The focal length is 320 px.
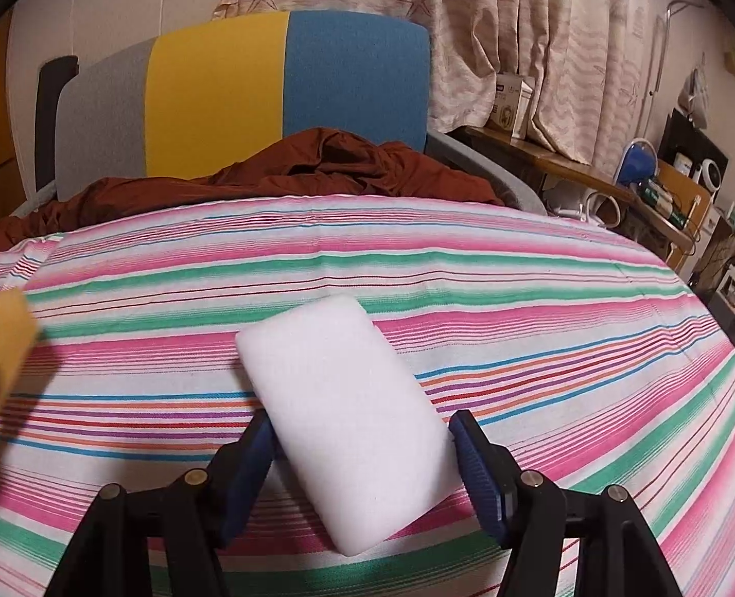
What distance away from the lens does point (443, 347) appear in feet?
0.53

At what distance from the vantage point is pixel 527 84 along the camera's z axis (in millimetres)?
762

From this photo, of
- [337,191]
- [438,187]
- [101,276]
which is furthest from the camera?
[438,187]

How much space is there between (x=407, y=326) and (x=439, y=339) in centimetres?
1.9

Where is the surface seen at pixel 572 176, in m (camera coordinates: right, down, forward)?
(0.533, -0.335, 0.661)

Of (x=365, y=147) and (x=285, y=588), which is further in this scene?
(x=365, y=147)

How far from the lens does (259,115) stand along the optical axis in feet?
2.14

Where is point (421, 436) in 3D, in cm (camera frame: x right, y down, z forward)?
(1.9, 4.7, 10.0)

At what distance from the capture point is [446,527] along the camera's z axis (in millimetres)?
91

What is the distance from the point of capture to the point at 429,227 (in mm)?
265

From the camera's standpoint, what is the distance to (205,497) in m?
0.06

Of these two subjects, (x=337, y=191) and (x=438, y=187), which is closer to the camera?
(x=337, y=191)

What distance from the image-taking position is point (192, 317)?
0.523 ft

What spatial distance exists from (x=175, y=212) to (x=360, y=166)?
28.8 cm

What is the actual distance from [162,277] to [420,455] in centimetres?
19.4

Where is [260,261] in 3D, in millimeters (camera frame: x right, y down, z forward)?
(-72, -26, 205)

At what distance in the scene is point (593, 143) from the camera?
3.065 ft

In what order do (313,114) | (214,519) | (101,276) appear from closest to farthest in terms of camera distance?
(214,519)
(101,276)
(313,114)

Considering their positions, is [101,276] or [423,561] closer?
[423,561]

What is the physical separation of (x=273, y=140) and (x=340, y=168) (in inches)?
14.70

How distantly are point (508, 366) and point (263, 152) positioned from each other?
424 mm

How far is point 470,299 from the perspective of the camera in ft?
0.64

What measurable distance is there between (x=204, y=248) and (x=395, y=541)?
22.0cm
